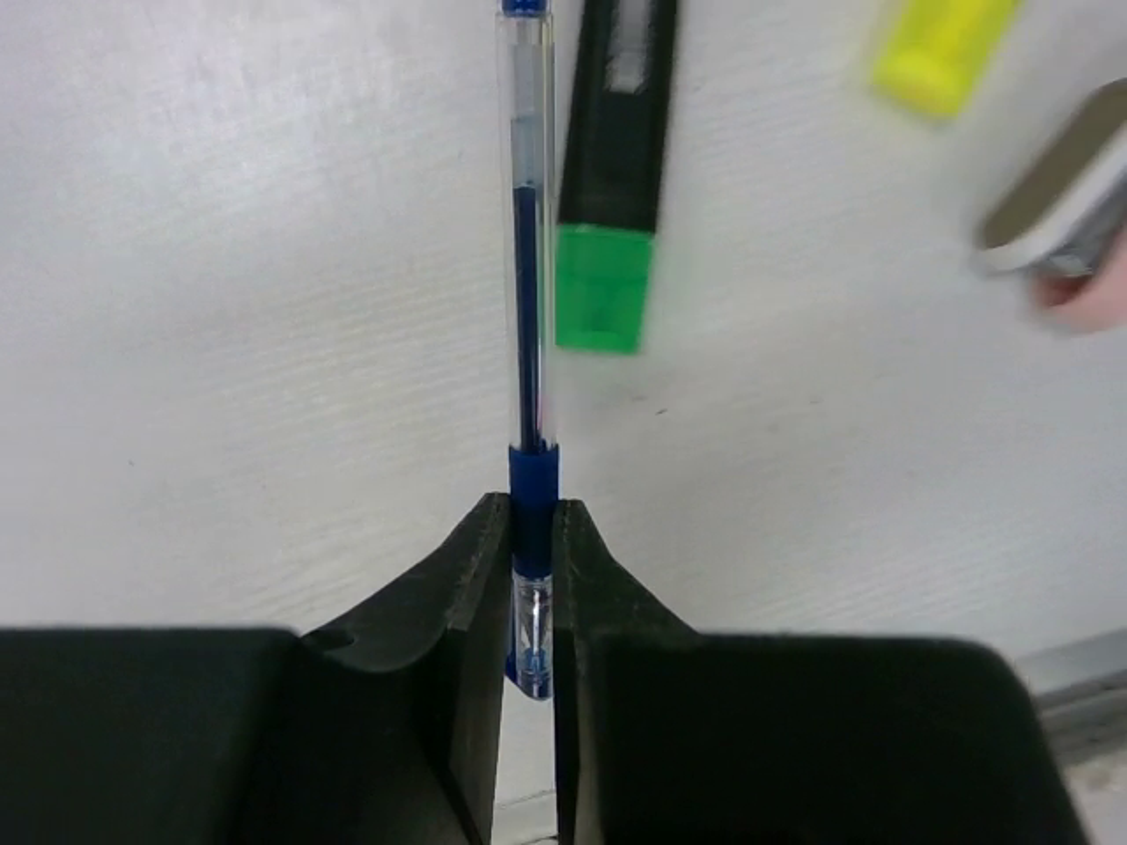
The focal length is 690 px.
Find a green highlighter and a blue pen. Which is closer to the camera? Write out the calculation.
Green highlighter: pixel (627, 39), depth ≈ 16.4 cm
Blue pen: pixel (525, 60), depth ≈ 10.7 cm
Depths: 10.7 < 16.4
Answer: blue pen
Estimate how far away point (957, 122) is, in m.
0.185
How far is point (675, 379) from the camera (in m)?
0.200
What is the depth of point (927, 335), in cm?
20.1
